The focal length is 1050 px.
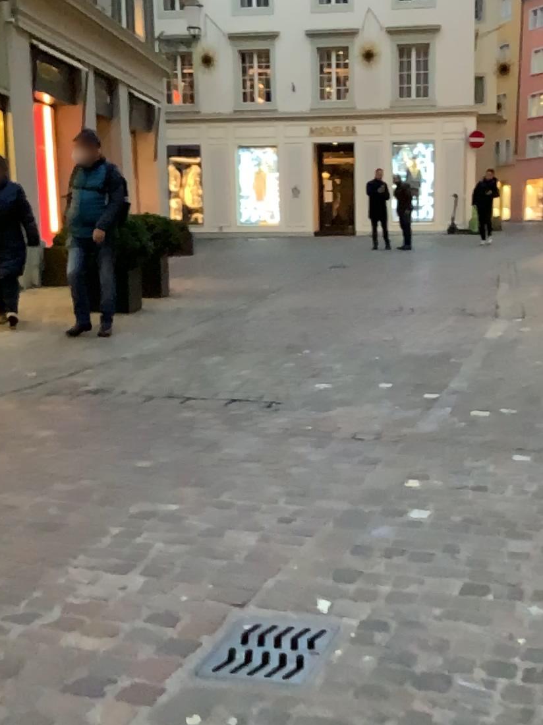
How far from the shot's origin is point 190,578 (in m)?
3.31

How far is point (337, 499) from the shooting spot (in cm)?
404

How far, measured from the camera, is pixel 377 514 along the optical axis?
387 centimetres

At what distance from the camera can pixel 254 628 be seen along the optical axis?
2.95m

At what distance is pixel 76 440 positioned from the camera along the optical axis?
501cm

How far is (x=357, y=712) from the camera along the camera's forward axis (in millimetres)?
2465

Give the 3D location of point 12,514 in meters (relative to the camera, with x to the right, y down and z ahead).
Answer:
(-0.97, 0.57, 3.99)

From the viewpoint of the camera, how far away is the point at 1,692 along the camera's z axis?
2.61 metres

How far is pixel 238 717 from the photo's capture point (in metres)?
2.48

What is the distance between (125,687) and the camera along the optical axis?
2626mm
